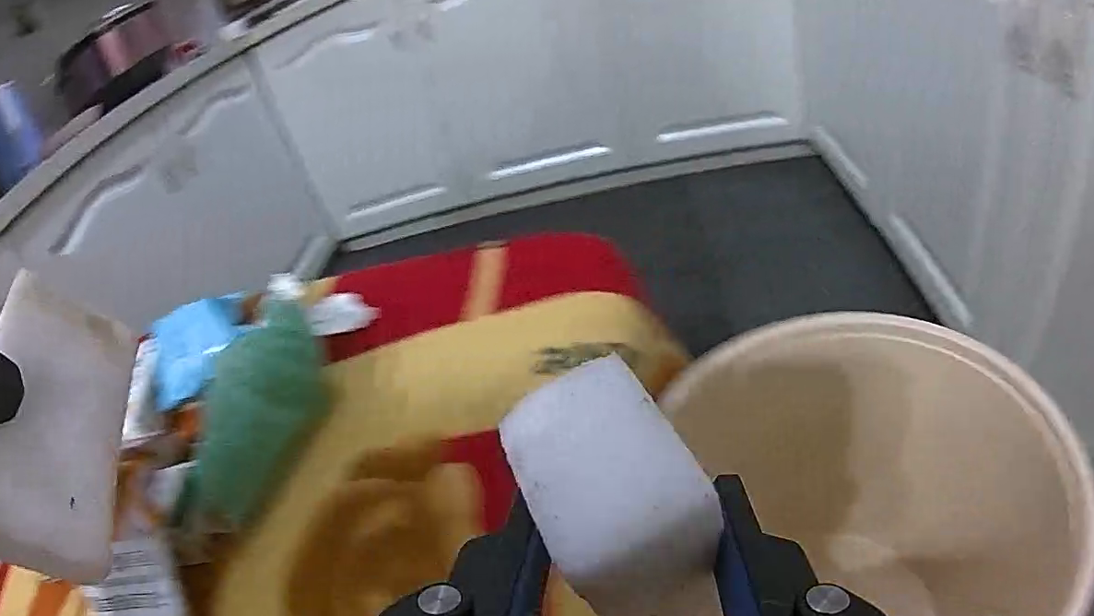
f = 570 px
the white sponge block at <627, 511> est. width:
0.029 m
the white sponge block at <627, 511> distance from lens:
0.089 m
